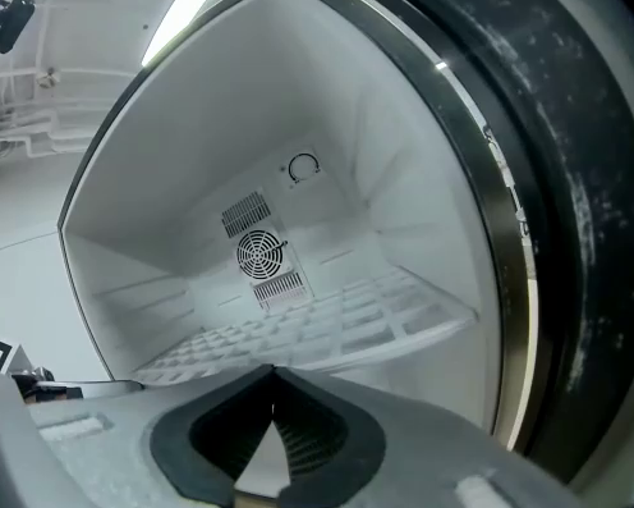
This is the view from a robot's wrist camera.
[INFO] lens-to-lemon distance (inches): Not in frame
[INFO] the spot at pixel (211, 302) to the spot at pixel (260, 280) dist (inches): 4.8
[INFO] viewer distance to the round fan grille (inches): 12.0
